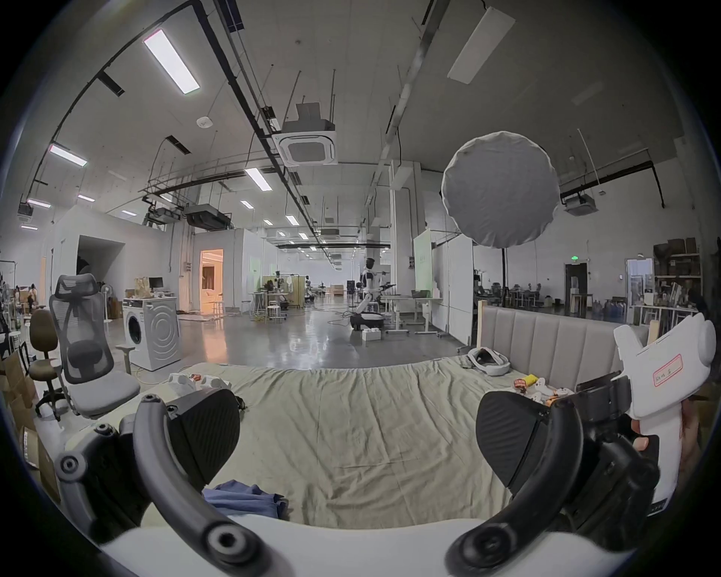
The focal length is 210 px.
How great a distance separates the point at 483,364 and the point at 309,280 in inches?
276.25

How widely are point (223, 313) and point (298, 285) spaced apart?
2.78 m

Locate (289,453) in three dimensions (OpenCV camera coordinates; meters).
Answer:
(-0.213, 0.491, 0.495)

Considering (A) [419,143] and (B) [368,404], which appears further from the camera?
(A) [419,143]

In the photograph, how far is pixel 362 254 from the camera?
7.71 m

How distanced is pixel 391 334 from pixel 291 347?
1.97 meters

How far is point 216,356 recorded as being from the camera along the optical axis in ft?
8.56

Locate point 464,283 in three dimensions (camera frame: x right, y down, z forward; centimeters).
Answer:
(161.3, -9.6, 306.4)

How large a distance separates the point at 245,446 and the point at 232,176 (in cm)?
551.1

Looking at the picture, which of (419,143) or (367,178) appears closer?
(419,143)

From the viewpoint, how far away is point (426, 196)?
6.89 m

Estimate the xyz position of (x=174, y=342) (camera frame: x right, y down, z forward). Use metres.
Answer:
(-2.350, 0.673, 1.973)

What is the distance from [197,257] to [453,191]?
8.09 metres

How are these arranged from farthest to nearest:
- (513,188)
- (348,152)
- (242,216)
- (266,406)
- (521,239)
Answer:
(242,216) > (348,152) > (521,239) > (513,188) > (266,406)

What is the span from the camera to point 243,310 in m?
6.41

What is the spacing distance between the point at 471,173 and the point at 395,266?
17.037ft

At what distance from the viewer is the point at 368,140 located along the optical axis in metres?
5.15

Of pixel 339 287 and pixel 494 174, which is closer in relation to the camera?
pixel 494 174

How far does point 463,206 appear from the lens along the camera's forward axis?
1270mm

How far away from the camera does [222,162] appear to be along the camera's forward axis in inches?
191.57

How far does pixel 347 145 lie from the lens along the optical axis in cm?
541.2

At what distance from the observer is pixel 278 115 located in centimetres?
388.9

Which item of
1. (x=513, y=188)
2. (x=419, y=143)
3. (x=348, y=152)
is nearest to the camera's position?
(x=513, y=188)
